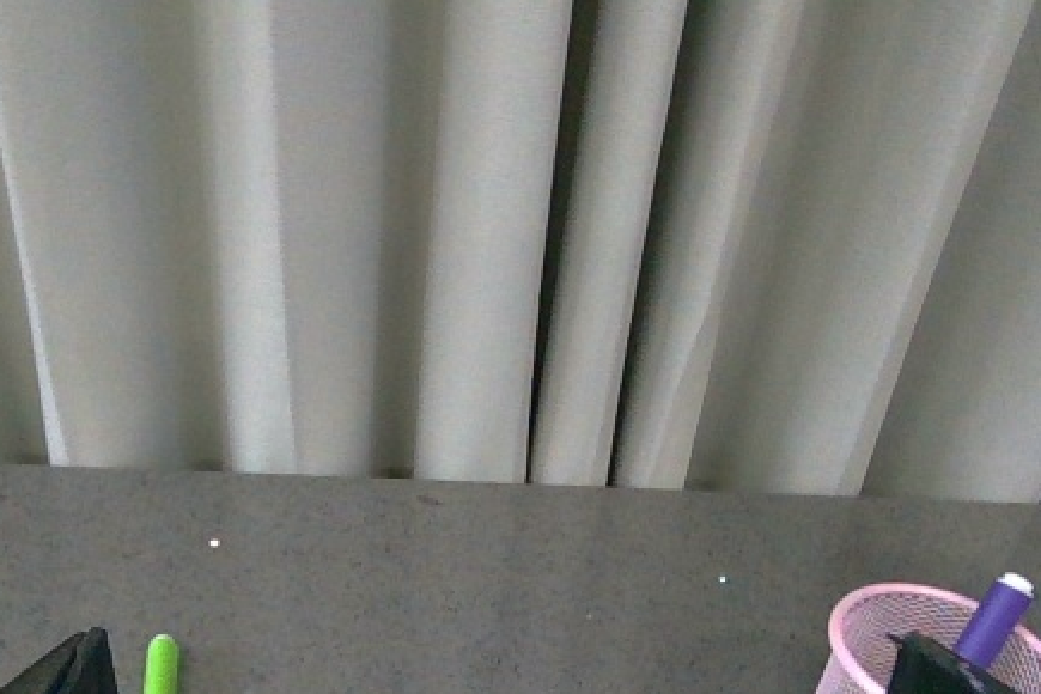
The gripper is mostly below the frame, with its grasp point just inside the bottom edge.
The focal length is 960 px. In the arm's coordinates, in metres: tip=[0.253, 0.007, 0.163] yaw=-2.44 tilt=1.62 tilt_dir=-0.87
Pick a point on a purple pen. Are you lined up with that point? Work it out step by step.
Purple pen: pixel (1008, 599)
Going straight down, the gripper lands: below the picture
Error right in the picture ≈ 0.245 m
Error up in the picture ≈ 0.238 m
Picture right, in the arm's axes = (cos(yaw), sin(yaw)) = (cos(-2.44), sin(-2.44)) = (-0.764, -0.645)
Picture up, in the arm's axes = (-sin(yaw), cos(yaw)) = (0.645, -0.764)
Move = error right · picture right + error up · picture up = 0.245 · (-0.764, -0.645) + 0.238 · (0.645, -0.764) = (-0.034, -0.340) m
Goal = tip + move = (0.253, 0.007) + (-0.034, -0.340) = (0.219, -0.333) m
Distance to move = √((-0.034)² + (-0.340)²) = 0.342 m
Lined up (within 0.02 m)? 0.342 ≥ 0.02, so no
